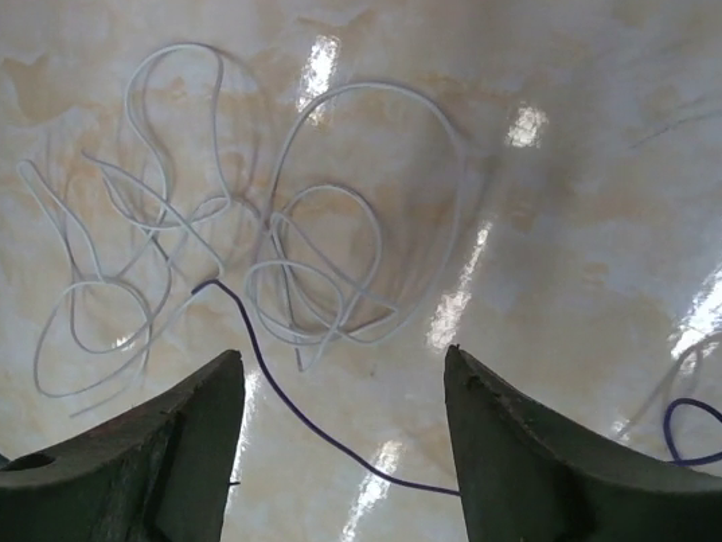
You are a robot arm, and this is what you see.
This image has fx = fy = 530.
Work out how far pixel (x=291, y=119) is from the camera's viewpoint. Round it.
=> The camera is 19 cm from pixel (x=291, y=119).
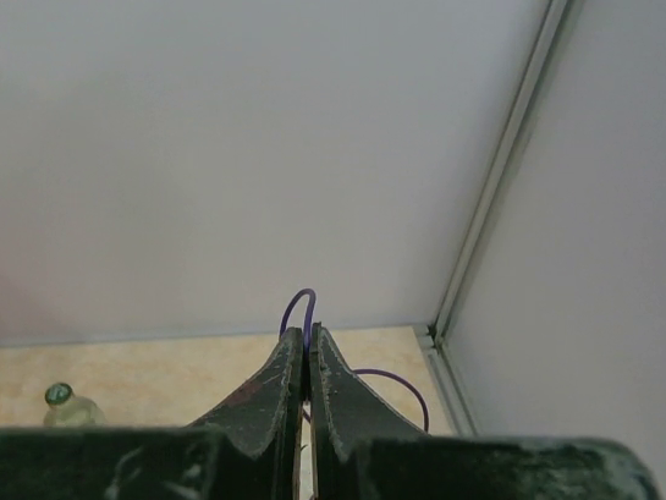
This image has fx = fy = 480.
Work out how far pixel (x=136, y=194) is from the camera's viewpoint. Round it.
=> The camera is 63 cm from pixel (x=136, y=194).
